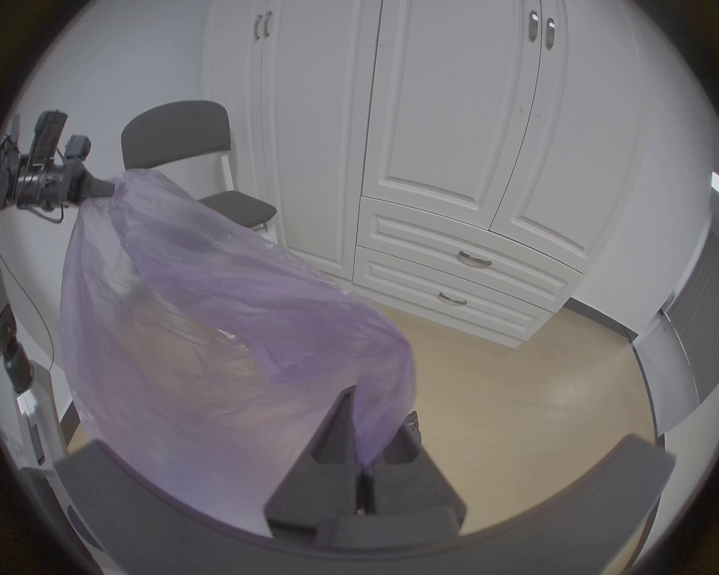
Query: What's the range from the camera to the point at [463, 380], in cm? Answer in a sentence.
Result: The distance between the lens and the point at [463, 380] is 60.9 cm.
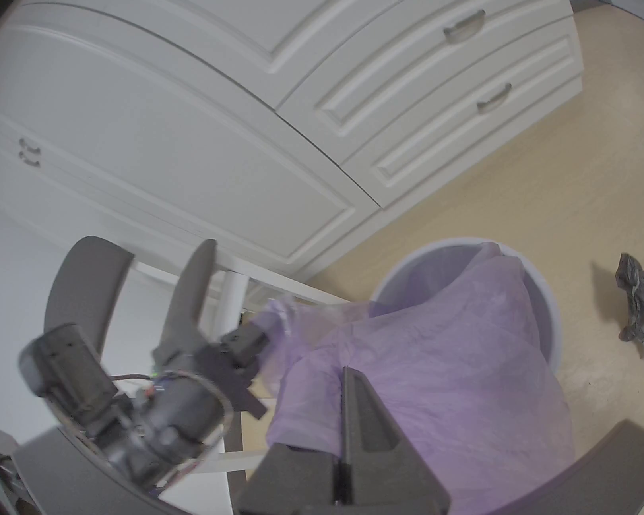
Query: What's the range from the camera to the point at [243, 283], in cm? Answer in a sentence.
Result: The distance between the lens and the point at [243, 283] is 34.0 cm.
